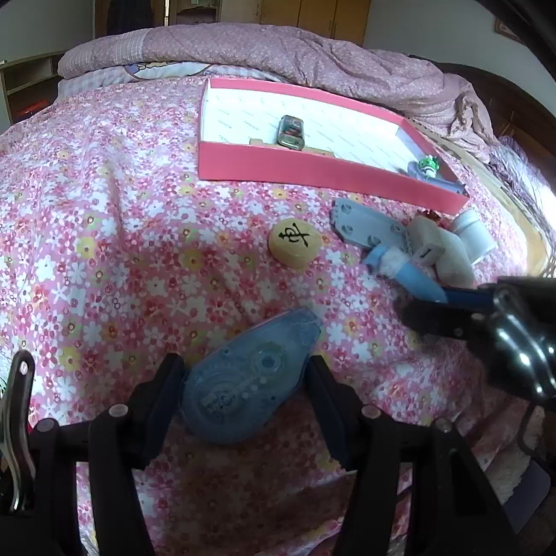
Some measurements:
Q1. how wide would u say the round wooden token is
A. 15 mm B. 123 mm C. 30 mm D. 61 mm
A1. C

